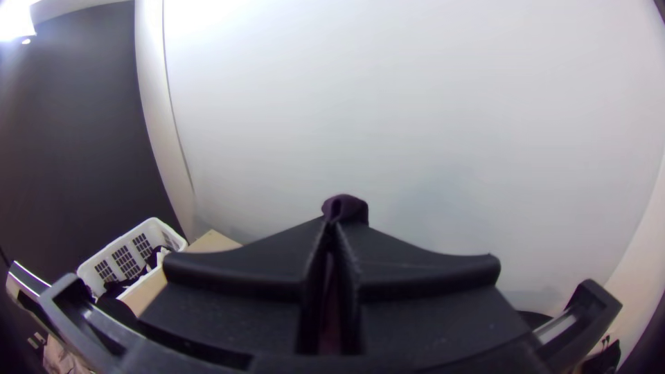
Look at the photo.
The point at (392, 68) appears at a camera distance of 0.455 m.
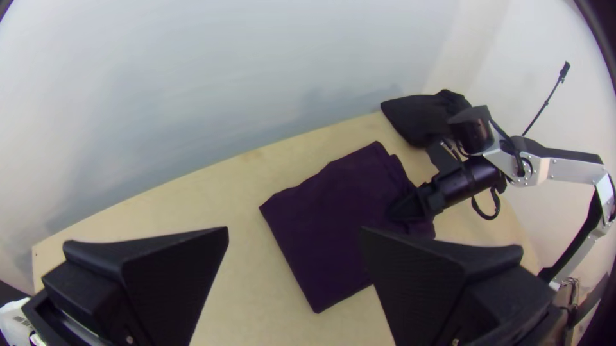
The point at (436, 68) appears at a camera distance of 0.784 m.
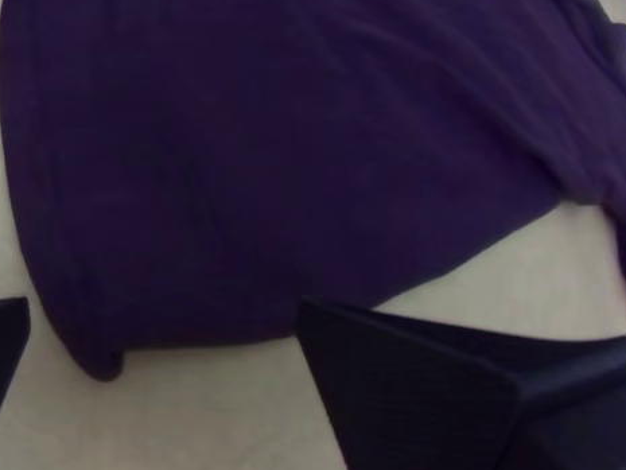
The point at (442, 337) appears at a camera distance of 0.074 m.
